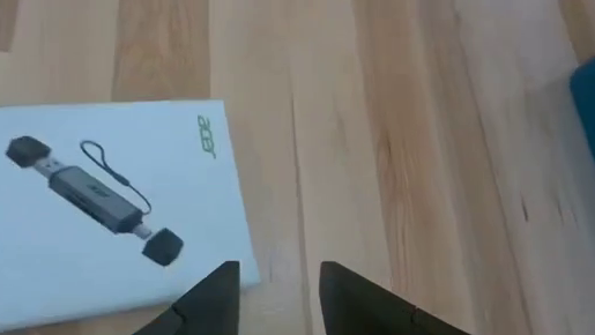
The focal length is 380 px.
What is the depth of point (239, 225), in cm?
15.6
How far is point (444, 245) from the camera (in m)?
0.194
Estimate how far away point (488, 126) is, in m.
0.226
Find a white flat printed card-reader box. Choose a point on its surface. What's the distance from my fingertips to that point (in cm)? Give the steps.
Where the fingertips would meet: at (281, 273), depth ≈ 10.9 cm
White flat printed card-reader box: at (72, 220), depth ≈ 14.1 cm
Forward = object depth − fingertip depth = 14.1 − 10.9 = 3.2 cm
Right of the fingertips ≈ -7.5 cm
Down from the fingertips ≈ -1.5 cm
Total distance = √(forward² + right² + down²) = √(3.2² + (-7.5)² + (-1.5)²) = 8.3 cm
